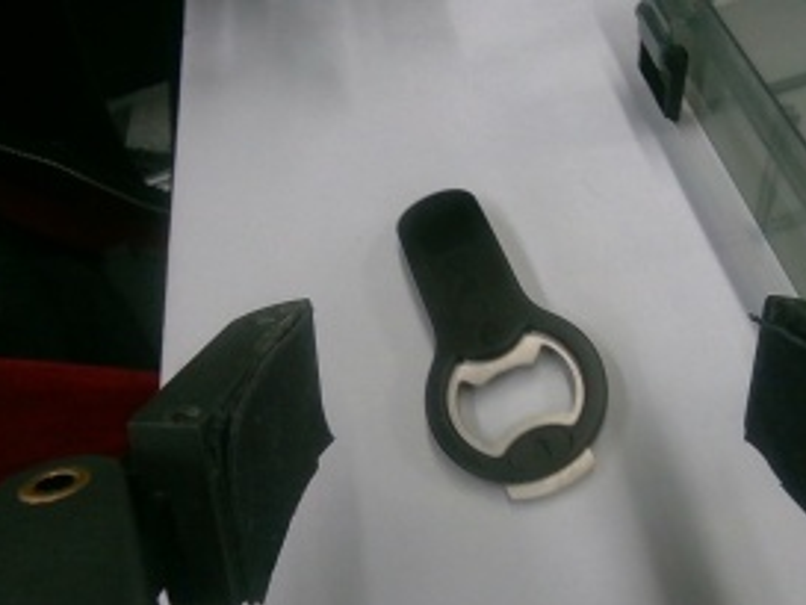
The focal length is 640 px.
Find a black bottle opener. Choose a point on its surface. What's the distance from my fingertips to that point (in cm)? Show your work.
Where the fingertips would meet: at (539, 391), depth ≈ 11.2 cm
Black bottle opener: at (497, 332), depth ≈ 16.6 cm
Ahead = object depth − fingertip depth = 16.6 − 11.2 = 5.4 cm
Right of the fingertips ≈ -0.7 cm
Down from the fingertips ≈ -1.2 cm
Total distance = √(ahead² + right² + down²) = √(5.4² + (-0.7)² + (-1.2)²) = 5.6 cm
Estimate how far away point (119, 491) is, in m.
0.067
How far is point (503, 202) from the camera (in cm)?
19.9
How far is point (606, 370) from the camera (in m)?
0.164
